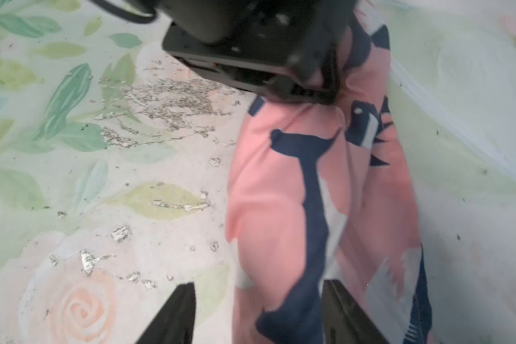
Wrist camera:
How far must the end effector travel sideways and vertically to aim directly at the shorts @ (x=278, y=204) (inches)? Use a full sentence. The gripper is lined up with the shorts @ (x=278, y=204) once it moves 0.5 in to the right and 0.2 in up.
1 in forward along the gripper axis — would that still leave it short of the shorts @ (x=278, y=204)? yep
